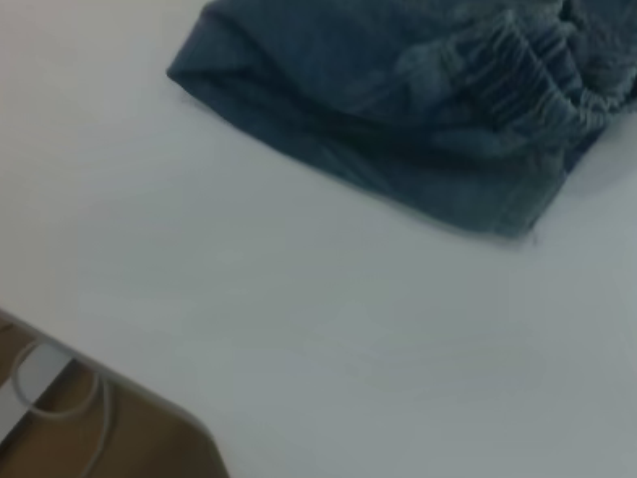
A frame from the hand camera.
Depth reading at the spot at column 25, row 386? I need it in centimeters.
Its depth is about 144.2 cm.
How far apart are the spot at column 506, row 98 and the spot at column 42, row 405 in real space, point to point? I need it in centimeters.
Around 110.5 cm, point to point.
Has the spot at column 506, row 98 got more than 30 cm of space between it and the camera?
Yes
